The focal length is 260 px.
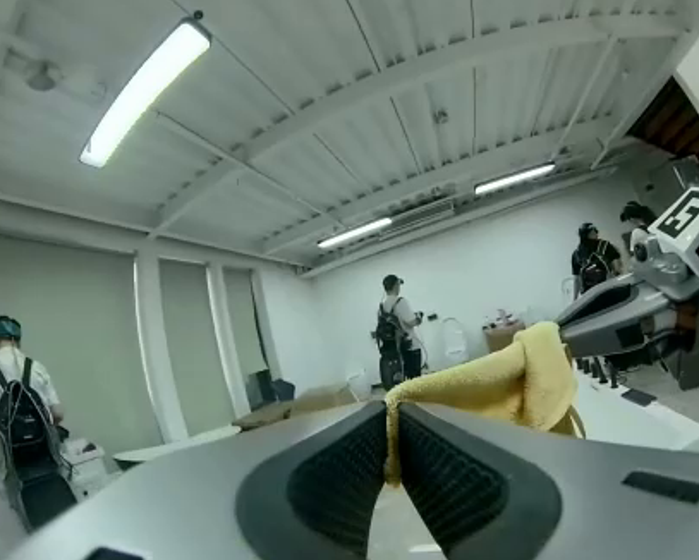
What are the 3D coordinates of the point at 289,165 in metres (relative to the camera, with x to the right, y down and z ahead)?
(-0.669, -1.213, 2.663)

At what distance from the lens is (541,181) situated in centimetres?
379.3

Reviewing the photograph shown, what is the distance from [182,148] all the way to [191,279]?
1.975 m

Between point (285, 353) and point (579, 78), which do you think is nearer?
point (579, 78)

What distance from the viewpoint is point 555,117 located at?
229.4 cm

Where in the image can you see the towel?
(495, 390)

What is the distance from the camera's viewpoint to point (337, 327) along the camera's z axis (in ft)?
18.148

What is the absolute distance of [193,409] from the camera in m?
2.832

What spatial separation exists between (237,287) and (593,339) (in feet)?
15.199

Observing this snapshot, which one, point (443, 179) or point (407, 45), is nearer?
point (407, 45)

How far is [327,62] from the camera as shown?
152.9 cm

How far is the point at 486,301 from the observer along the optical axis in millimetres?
4391

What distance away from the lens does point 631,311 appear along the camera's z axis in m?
0.124

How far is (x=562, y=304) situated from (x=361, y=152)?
14.327 ft

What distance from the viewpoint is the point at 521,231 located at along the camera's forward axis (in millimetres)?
4173

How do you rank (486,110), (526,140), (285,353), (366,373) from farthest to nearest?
(366,373), (285,353), (526,140), (486,110)

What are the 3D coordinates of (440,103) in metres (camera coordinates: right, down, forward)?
(0.817, -1.703, 2.082)

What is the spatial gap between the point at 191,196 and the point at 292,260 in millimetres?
2643
